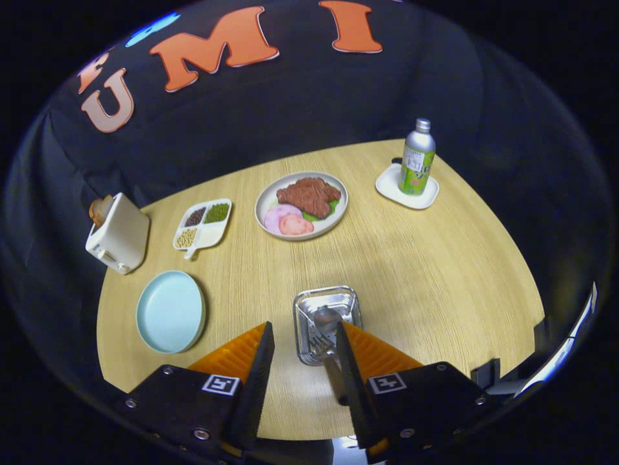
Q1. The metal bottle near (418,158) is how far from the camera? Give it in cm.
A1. 34.1 cm.

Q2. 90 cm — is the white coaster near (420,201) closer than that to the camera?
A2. Yes.

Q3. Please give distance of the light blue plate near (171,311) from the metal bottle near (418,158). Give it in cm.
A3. 61.9 cm.

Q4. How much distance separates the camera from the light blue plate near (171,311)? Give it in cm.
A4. 35.7 cm.

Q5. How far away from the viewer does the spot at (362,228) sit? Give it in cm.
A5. 41.7 cm.

